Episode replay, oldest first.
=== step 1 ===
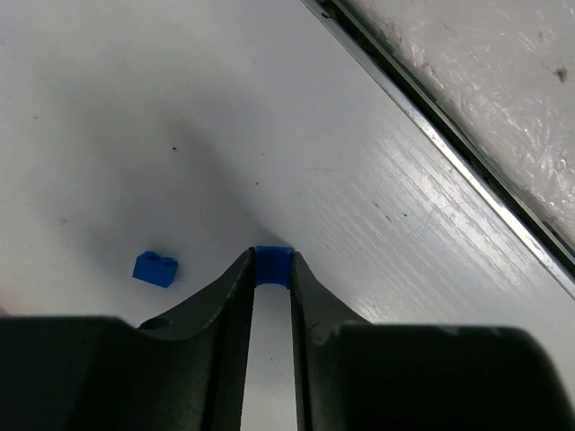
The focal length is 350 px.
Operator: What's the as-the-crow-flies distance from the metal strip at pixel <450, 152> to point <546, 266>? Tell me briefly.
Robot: roughly 6.4 centimeters
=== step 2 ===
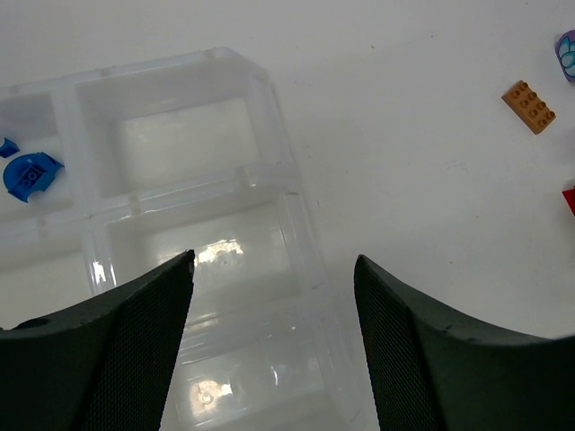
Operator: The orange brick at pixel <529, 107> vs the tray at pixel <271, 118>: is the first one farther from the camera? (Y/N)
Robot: Y
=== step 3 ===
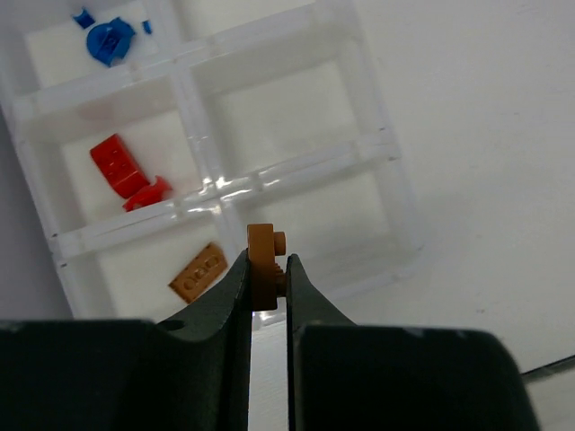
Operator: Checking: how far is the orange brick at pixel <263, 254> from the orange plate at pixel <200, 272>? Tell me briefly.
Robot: Roughly 25.0 centimeters in a straight line.
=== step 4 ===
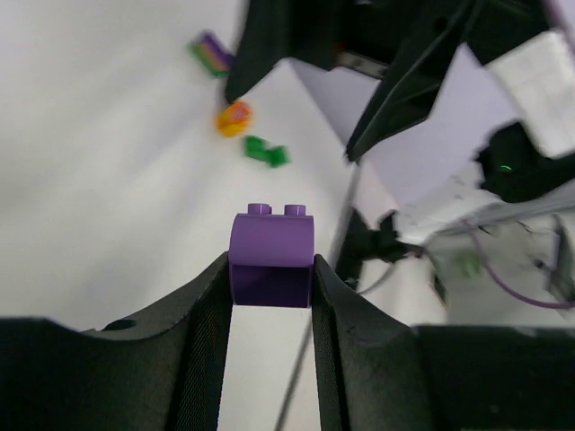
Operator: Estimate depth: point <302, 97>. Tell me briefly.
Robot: It's roughly 77.0 centimeters from the lens.
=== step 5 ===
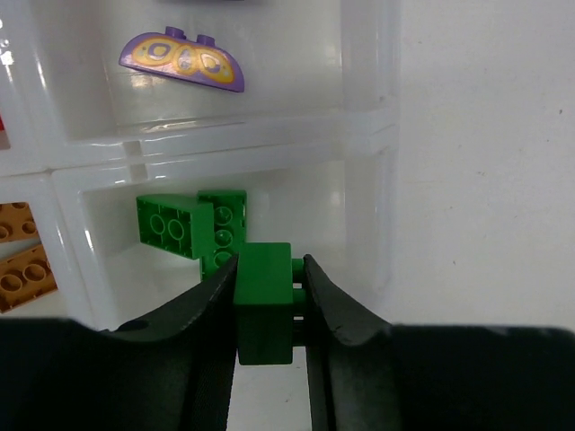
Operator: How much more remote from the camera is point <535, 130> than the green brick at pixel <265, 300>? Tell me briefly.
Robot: 15.5 centimeters behind.
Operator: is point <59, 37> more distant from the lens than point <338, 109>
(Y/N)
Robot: N
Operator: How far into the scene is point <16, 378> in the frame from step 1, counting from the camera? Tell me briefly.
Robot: 3.1 centimeters, roughly.
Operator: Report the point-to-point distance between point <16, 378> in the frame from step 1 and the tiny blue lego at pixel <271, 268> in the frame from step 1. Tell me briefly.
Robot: Somewhere around 11.8 centimeters.
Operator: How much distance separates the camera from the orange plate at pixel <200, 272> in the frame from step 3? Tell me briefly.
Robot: Somewhere near 36.7 centimeters.
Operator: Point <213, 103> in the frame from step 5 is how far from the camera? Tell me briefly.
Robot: Around 21.7 centimeters.
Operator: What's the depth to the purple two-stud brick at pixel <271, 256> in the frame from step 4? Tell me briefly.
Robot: Somewhere near 12.9 centimeters.
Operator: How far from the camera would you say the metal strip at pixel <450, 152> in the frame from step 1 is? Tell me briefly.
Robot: The depth is 14.0 centimeters.
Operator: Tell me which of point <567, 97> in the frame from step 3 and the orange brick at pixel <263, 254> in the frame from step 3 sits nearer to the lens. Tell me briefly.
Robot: The orange brick at pixel <263, 254> in the frame from step 3 is nearer.
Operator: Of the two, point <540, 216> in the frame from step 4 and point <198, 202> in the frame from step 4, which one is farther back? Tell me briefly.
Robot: Probably point <540, 216> in the frame from step 4.
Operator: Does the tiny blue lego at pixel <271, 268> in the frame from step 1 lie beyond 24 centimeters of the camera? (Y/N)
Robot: N
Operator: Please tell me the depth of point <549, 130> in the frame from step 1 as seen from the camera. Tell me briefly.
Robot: Roughly 13.2 centimeters from the viewpoint.
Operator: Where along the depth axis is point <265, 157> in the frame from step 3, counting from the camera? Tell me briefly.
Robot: 37.7 centimeters.
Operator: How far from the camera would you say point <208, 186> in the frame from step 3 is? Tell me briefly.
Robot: About 29.9 centimeters.
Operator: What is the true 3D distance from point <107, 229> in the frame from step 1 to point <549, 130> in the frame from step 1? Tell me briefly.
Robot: That's roughly 18.4 centimeters.
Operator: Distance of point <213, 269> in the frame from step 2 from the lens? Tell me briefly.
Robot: 35.5 centimeters, roughly.
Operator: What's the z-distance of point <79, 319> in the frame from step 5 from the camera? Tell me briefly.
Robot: Around 16.4 centimeters.
